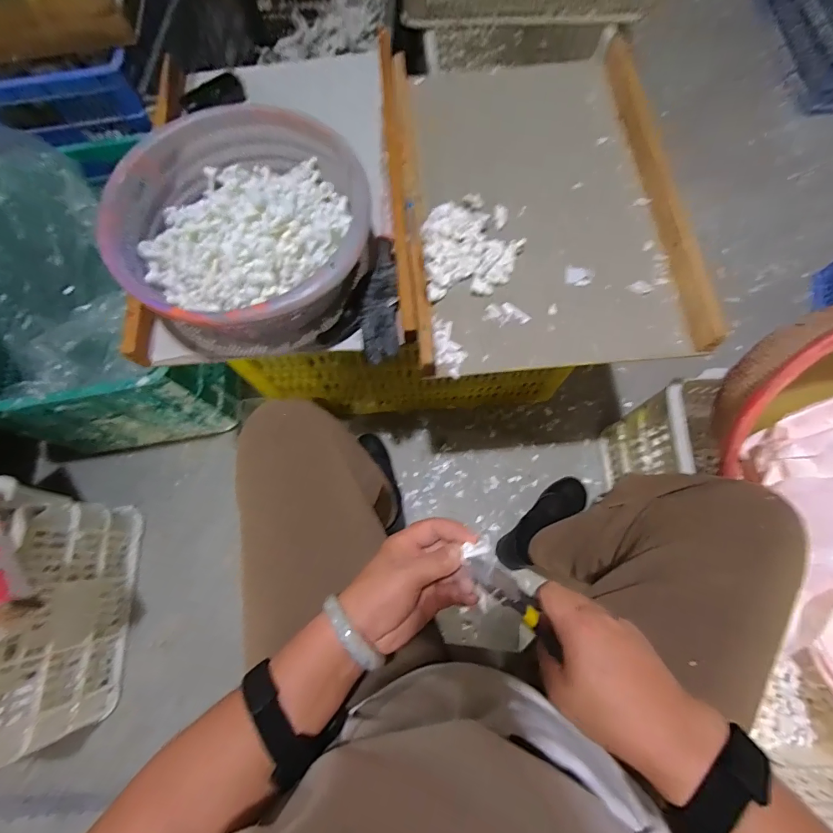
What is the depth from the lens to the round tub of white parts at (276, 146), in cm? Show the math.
Opposite edges: (96, 230), (371, 230)
True span across the view ≈ 39.2 cm
Span in pixels = 371 − 96 = 275 px
Focal length ≈ 410 px
Distance = focal length × true span / span in pixels = 410 × 39.2 / 275 = 58.4 cm
